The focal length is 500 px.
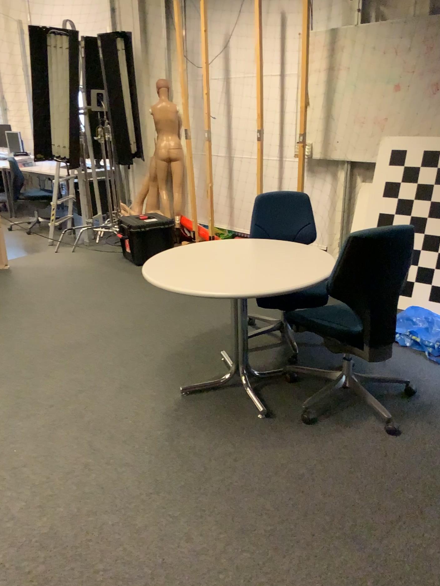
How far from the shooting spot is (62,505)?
1.98 meters

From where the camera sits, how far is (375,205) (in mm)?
3917

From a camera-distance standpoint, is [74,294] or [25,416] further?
[74,294]

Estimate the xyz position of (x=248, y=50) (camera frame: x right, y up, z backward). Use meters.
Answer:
(0.26, 2.23, -4.56)

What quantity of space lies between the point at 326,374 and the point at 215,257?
938 millimetres

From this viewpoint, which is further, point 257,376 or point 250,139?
point 250,139

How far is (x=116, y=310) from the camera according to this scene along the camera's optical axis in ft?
12.6

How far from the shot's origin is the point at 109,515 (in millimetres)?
1930

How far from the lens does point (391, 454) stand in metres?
2.23

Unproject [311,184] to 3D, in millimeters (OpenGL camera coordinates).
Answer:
(822, 975, -4461)

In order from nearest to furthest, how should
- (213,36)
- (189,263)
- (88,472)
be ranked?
(88,472), (189,263), (213,36)

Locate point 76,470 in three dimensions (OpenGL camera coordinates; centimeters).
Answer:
(-62, -77, -217)

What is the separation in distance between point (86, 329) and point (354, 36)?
3.03 m

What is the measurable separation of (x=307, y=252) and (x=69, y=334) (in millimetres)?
1774

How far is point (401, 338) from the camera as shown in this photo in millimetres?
3325

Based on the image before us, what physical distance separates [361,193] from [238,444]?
8.33ft

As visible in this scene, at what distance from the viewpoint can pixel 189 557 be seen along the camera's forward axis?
5.72 feet

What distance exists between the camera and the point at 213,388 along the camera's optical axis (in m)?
2.77

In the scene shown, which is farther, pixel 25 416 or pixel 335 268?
pixel 25 416

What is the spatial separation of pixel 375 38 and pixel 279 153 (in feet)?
3.97

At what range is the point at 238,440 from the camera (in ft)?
7.73

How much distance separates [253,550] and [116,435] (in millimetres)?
908

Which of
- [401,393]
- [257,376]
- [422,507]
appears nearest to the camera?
[422,507]
